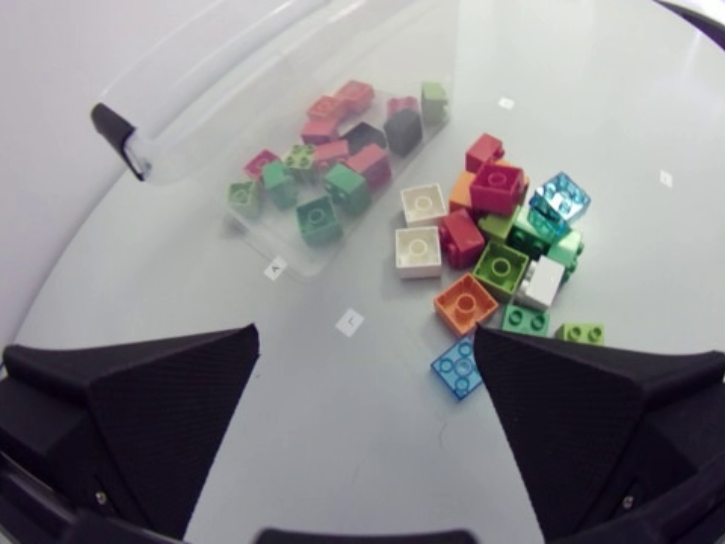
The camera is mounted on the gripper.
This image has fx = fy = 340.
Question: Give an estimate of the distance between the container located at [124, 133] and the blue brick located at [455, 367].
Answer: 22.5 centimeters

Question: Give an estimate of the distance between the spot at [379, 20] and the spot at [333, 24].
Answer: 3.4 centimeters

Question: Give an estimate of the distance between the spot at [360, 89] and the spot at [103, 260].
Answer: 39.6 centimeters

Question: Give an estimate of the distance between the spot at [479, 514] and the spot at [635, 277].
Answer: 21.2 centimeters

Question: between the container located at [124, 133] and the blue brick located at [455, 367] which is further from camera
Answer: the blue brick

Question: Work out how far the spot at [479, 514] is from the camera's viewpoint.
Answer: 17.5 centimeters

